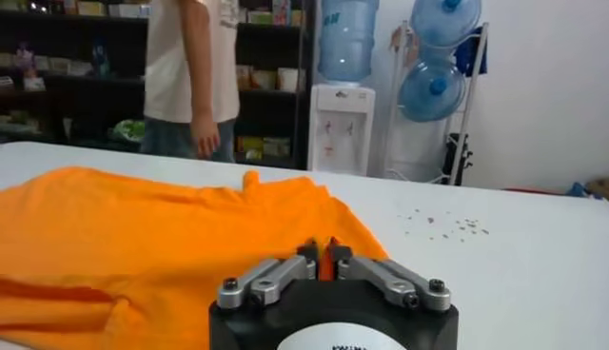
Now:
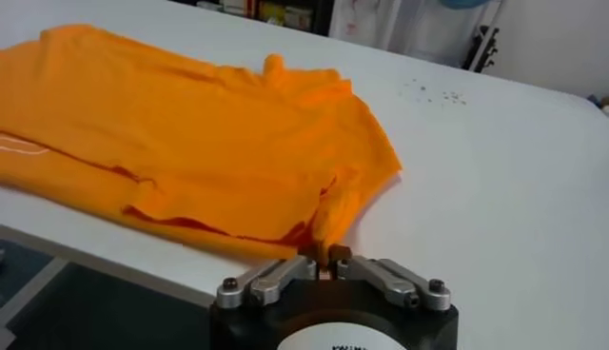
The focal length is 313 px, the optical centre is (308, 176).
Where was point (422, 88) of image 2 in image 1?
[430, 220]
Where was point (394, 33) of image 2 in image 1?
[371, 153]
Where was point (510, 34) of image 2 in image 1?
[481, 138]
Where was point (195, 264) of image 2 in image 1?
out of view
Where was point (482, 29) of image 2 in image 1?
[453, 136]
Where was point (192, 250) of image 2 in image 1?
out of view
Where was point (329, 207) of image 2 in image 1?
out of view
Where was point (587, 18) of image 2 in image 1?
[542, 117]
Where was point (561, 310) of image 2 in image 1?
out of view
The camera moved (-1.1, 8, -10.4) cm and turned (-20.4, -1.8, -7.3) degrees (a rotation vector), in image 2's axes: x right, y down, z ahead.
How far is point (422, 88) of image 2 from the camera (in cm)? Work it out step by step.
Same point in image 1: (430, 220)
Lens distortion: small
With the camera's turn undone = (430, 220) rotated by (20.4, 1.8, 7.3) degrees = (443, 124)
Disparity in y = 124 - 88 = 36 px
Pixels from centre = 124 - 176 = -52 px
Depth = (focal length * move down - pixels from centre * move ahead) / disparity = (313 * 8 - (-52) * (-10.4)) / 36 = (2504 - 540.8) / 36 = 1963.2 / 36 = 54.5 cm
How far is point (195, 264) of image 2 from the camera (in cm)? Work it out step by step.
Same point in image 1: out of view, so can't triangulate
Depth by eye ≈ 23.3 cm
